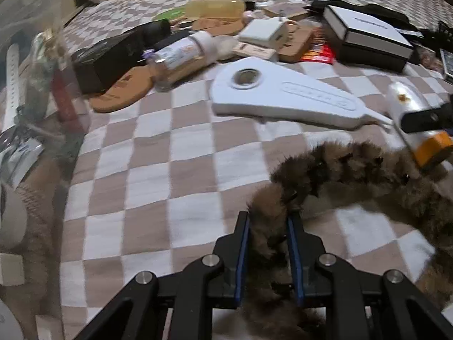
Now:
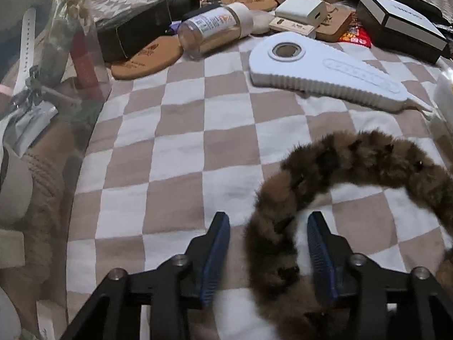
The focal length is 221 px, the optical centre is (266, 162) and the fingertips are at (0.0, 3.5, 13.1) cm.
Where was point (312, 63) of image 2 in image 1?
[269, 88]
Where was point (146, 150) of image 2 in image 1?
[121, 181]
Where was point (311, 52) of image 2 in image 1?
[269, 76]
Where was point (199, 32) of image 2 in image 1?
[165, 65]
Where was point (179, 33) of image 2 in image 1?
[149, 64]
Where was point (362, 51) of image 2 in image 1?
[323, 69]
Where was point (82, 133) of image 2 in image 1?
[66, 166]
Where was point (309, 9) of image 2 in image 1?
[270, 32]
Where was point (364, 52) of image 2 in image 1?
[325, 70]
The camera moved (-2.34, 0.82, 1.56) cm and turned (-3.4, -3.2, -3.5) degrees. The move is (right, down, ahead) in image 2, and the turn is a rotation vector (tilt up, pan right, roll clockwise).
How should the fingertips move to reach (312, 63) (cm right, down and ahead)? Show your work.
Match in image 1: (269, 88)
Lens distortion: too large to triangulate
Estimated depth ~ 18.8 cm
Right of the camera ~ 4.3 cm
Down from the camera ~ -9.2 cm
From the fingertips = (right, down, depth) - fingertips = (4.3, -9.2, 18.8) - (0.0, 3.5, 13.1) = (4.3, -12.7, 5.7) cm
Between the fingers? no
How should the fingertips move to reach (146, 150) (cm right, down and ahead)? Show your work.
Match in image 1: (121, 181)
Lens distortion: too large to triangulate
Estimated depth ~ 14.8 cm
Right of the camera ~ -9.0 cm
Down from the camera ~ -0.9 cm
From the fingertips = (right, down, depth) - fingertips = (-9.0, -0.9, 14.8) - (0.0, 3.5, 13.1) = (-9.0, -4.4, 1.7) cm
Between the fingers? no
